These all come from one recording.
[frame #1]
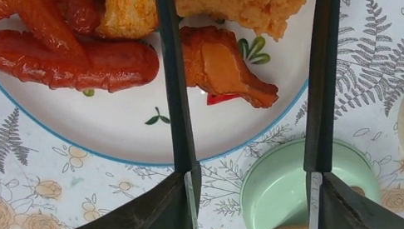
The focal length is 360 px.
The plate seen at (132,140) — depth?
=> 0.254 m or so.
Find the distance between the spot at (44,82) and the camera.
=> Maybe 0.218 m.
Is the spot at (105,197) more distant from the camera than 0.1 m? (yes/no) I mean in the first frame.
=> Yes.
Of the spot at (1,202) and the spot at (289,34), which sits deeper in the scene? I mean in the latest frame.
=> It's the spot at (1,202).
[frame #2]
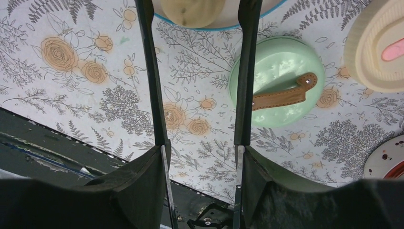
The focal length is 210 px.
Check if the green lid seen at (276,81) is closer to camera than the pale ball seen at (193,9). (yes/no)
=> No.
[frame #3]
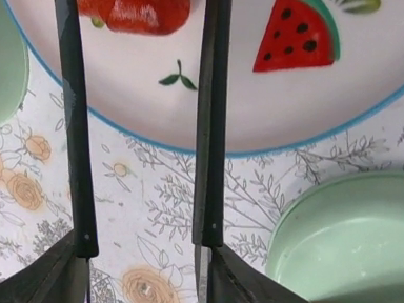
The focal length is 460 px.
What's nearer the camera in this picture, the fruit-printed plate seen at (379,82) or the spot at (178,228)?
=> The fruit-printed plate seen at (379,82) is closer to the camera.
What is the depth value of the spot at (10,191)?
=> Estimated at 0.297 m.
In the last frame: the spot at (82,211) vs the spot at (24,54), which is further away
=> It's the spot at (24,54).
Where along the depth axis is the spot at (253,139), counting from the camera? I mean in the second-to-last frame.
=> Close to 0.300 m.
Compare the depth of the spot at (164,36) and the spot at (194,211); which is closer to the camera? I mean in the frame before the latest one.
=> The spot at (164,36), it seems.
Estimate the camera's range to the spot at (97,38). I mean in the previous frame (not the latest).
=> The depth is 0.227 m.
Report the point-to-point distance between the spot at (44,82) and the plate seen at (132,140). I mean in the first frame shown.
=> It's about 0.065 m.
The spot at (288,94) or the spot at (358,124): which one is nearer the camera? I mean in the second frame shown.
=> the spot at (288,94)
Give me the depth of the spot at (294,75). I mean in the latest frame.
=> The depth is 0.192 m.
